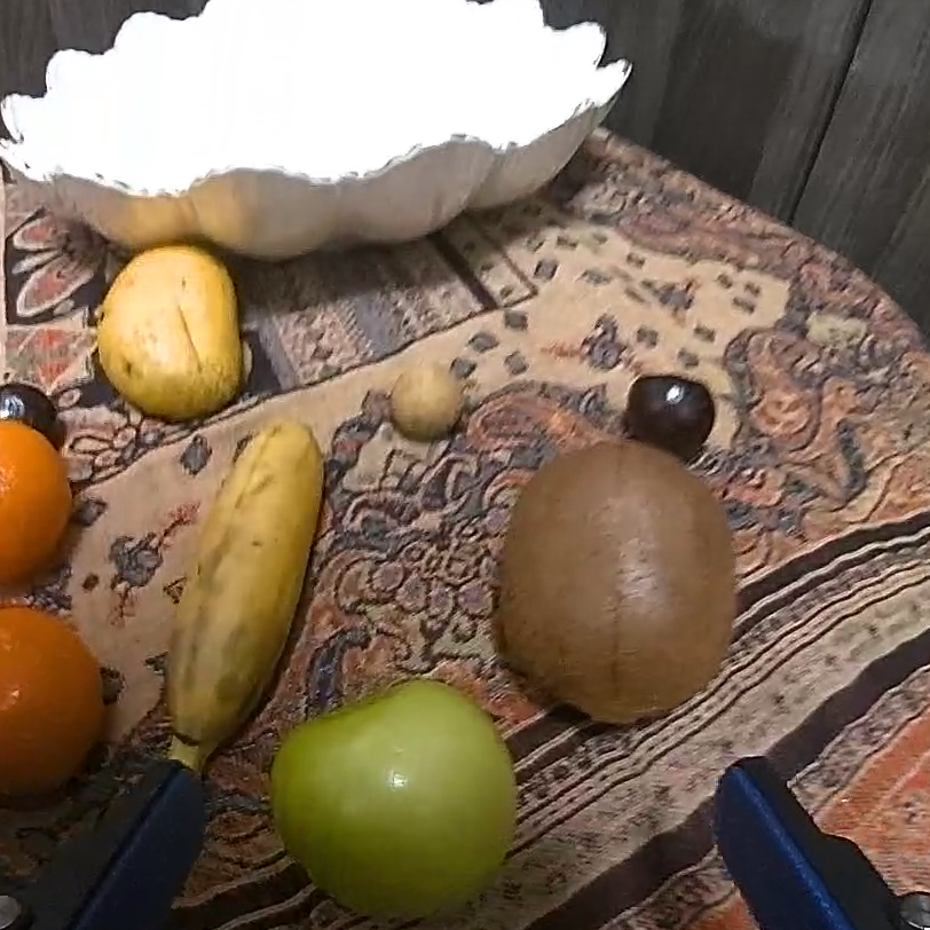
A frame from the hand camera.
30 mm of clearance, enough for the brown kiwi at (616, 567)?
No

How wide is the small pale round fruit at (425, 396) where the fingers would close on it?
22 mm

